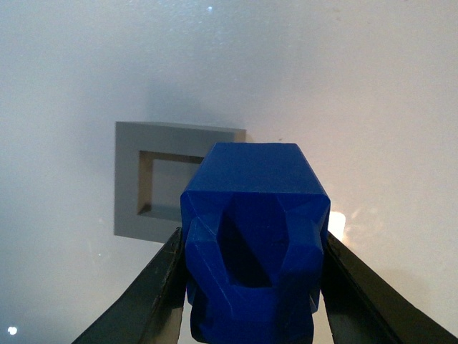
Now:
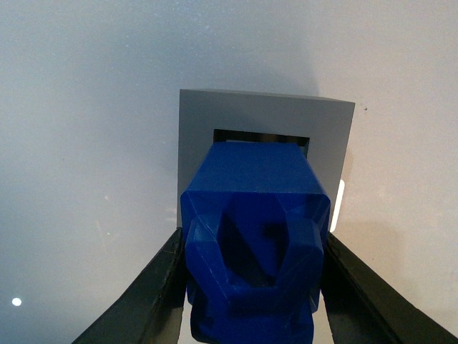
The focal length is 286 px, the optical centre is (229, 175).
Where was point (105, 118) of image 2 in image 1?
[79, 143]
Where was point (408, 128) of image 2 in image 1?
[317, 155]
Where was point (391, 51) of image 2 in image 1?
[299, 94]
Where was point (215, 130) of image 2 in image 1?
[142, 151]
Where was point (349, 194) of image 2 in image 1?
hidden
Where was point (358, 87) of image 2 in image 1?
[275, 121]
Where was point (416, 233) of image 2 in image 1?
hidden
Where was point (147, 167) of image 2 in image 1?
[111, 183]
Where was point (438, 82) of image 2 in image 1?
[337, 119]
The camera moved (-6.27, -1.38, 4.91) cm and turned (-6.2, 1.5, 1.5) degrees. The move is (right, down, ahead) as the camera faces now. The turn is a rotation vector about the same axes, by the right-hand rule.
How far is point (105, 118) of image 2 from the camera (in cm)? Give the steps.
In image 1: (79, 143)
Lens distortion: small
With the camera's turn undone = (79, 143) rotated by (6.2, -1.5, -1.5) degrees = (65, 115)
Parallax in x = 65 - 105 = -40 px
Pixels from centre = 65 - 229 = -164 px
Depth = (focal length * move right - pixels from centre * move ahead) / parallax = (286 * (-6.27) - (-164) * 4.91) / (-40) = (-1793.22 - (-805.24)) / (-40) = -987.98 / (-40) = 24.7 cm
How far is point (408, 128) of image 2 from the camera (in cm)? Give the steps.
In image 1: (317, 155)
Lens distortion: small
With the camera's turn undone = (317, 155) rotated by (6.2, -1.5, -1.5) degrees = (309, 122)
Parallax in x = 309 - 408 = -99 px
Pixels from centre = 309 - 229 = 80 px
Depth = (focal length * move right - pixels from centre * move ahead) / parallax = (286 * (-6.27) - 80 * 4.91) / (-99) = (-1793.22 - 392.8) / (-99) = -2186.02 / (-99) = 22.1 cm
